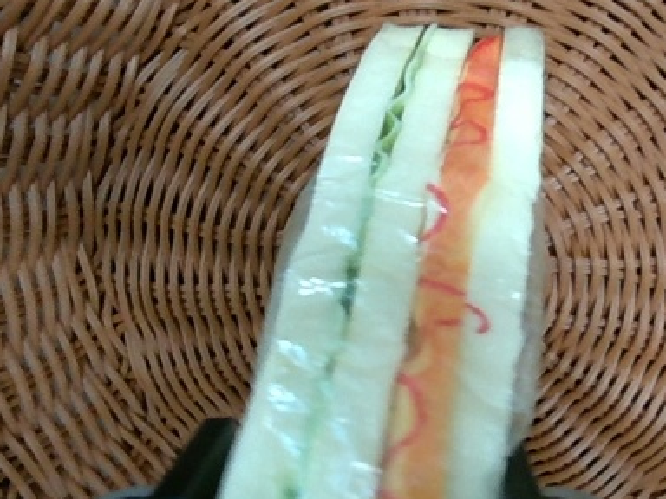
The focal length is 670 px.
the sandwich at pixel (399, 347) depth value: 5.3 inches
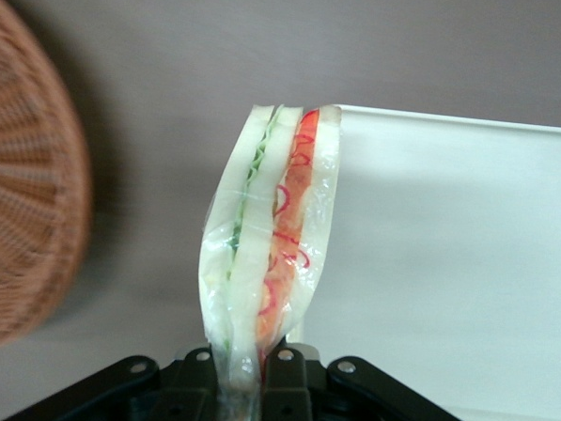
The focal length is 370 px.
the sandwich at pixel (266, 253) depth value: 4.9 inches
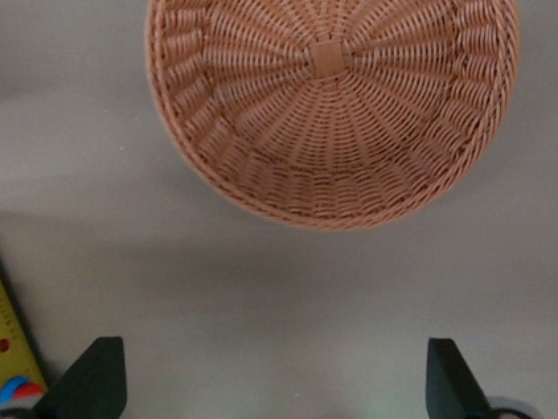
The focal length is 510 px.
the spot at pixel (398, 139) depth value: 18.1 inches
